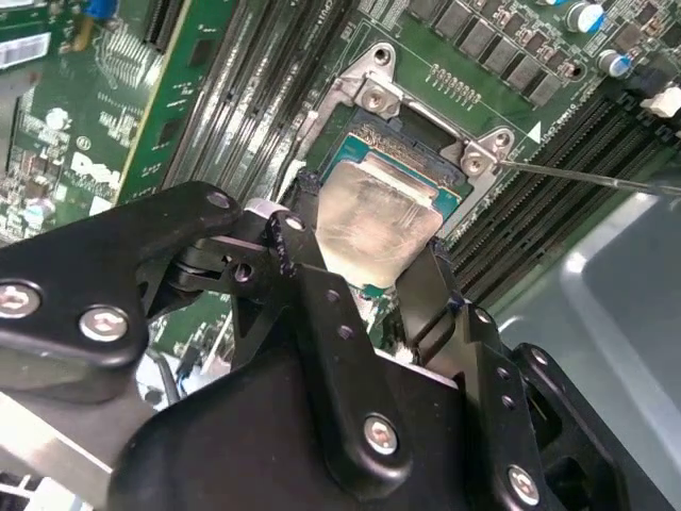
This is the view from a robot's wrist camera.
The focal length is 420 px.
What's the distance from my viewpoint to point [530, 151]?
Estimated at 16 cm.

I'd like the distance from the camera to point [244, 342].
I'd estimate 10 cm.

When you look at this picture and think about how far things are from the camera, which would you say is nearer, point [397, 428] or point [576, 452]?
It looks like point [397, 428] is nearer.

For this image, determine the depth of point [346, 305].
Close to 9 cm.

